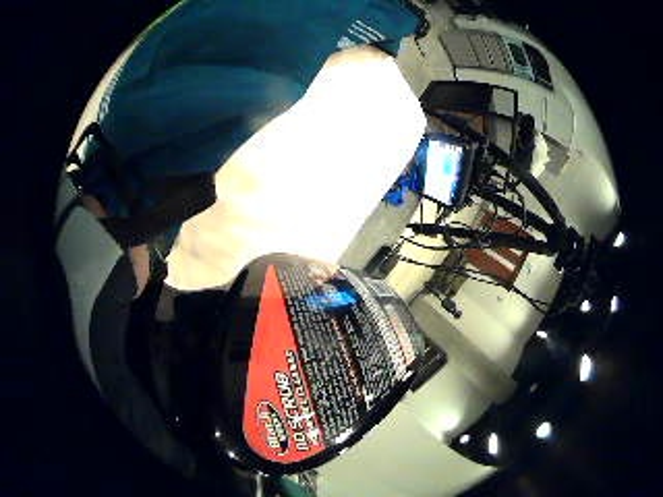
### How do the spot at pixel (216,183) and the spot at pixel (361,131) compare, which is closer to the camera?
the spot at pixel (216,183)

### From the camera, how far is the spot at pixel (204,249)?
The depth is 144mm.

### What is the distance between the camera and the spot at pixel (367,212)?
It's about 252mm away.

